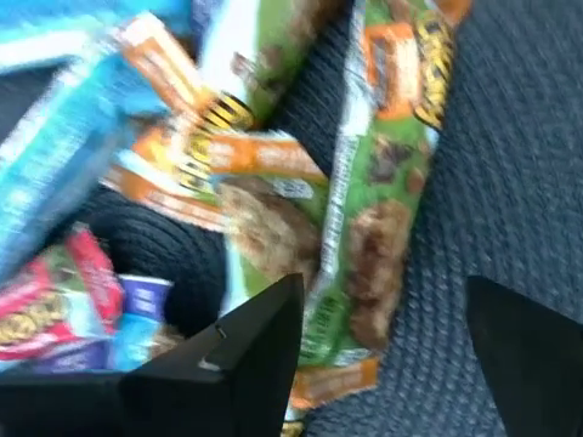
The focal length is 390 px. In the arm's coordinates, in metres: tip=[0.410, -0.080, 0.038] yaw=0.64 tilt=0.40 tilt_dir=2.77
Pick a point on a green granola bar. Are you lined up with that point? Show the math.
Green granola bar: pixel (378, 231)
Spot straight below the gripper: (386, 289)
Gap right in the picture ~ -0.002 m
Gap up in the picture ~ 0.016 m
Picture right, in the arm's axes = (cos(yaw), sin(yaw)) = (cos(0.64), sin(0.64)) = (0.802, 0.597)
Picture up, in the arm's axes = (-sin(yaw), cos(yaw)) = (-0.597, 0.802)
Move = gap right * picture right + gap up * picture up = -0.002 * (0.802, 0.597) + 0.016 * (-0.597, 0.802) = (-0.011, 0.012) m
Goal = tip + move = (0.410, -0.080) + (-0.011, 0.012) = (0.399, -0.068) m
Distance to move = sqrt((-0.011)**2 + 0.012**2) = 0.016 m
Lined up (within 0.02 m)? 0.016 < 0.02, so yes
